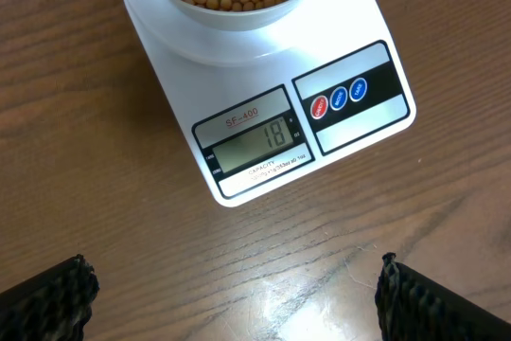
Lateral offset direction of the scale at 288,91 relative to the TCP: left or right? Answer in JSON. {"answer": "right"}
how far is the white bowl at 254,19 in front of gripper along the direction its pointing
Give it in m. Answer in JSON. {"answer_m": 0.097}
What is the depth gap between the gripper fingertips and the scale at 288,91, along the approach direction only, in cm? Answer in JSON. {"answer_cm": 13.5}
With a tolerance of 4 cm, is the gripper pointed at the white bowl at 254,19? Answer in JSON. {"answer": false}
